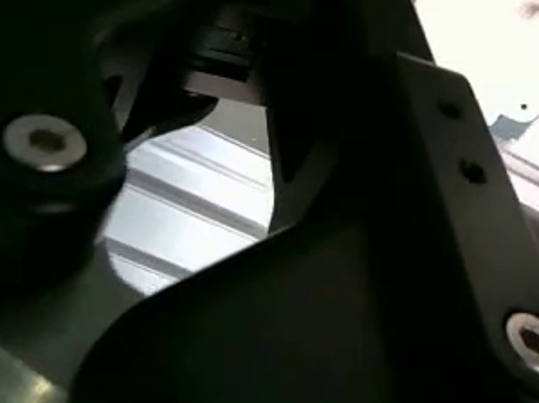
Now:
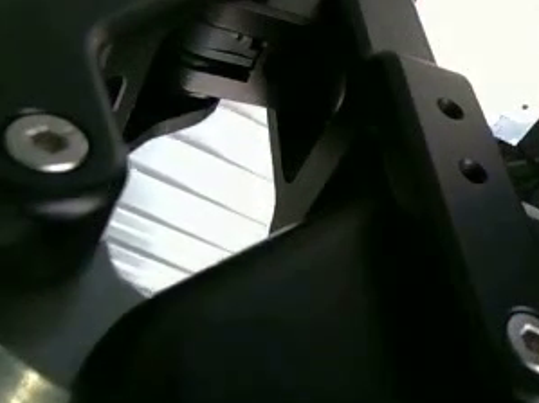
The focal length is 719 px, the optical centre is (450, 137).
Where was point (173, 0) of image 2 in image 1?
on the gripper
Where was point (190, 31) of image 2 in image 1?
on the gripper
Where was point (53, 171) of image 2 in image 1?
on the gripper
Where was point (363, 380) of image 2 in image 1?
on the gripper
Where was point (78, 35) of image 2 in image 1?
on the gripper
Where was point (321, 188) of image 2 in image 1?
on the gripper
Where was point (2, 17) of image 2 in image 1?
on the gripper
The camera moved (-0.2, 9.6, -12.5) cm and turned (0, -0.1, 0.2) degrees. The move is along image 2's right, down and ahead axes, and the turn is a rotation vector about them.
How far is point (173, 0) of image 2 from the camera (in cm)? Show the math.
Match in image 1: it moves with the camera, so can't triangulate
Estimated depth: about 8.9 cm
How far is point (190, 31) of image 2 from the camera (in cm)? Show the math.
Match in image 1: it moves with the camera, so can't triangulate
Estimated depth: about 10.1 cm
